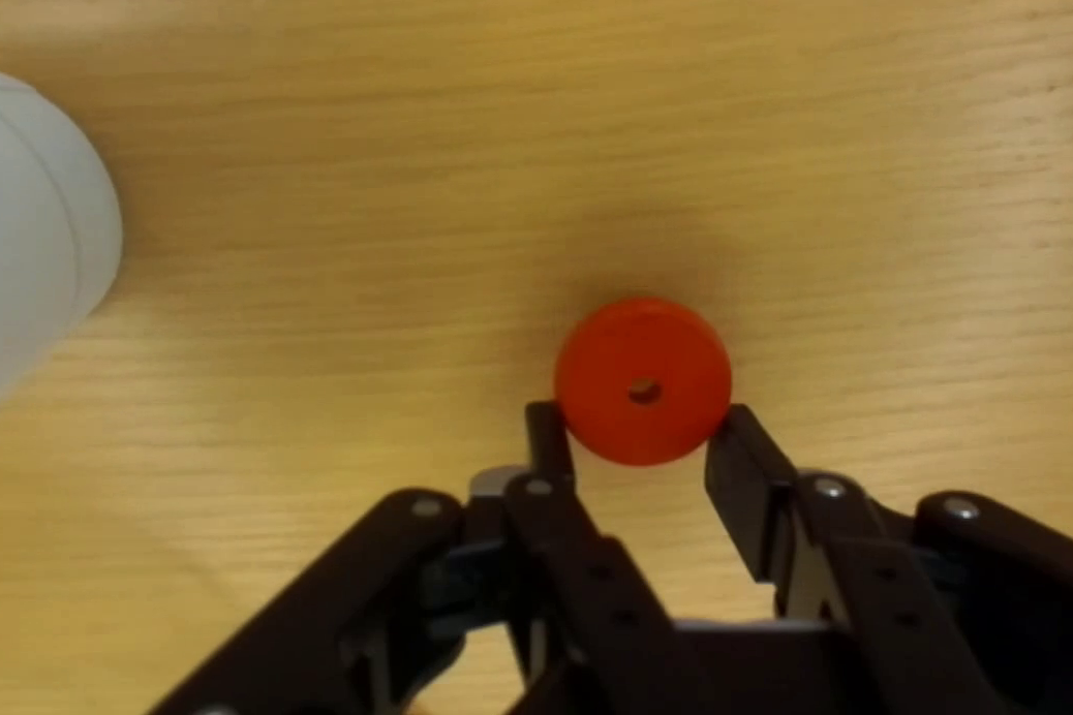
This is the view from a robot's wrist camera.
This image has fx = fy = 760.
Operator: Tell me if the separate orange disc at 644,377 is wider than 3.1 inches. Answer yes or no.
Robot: No
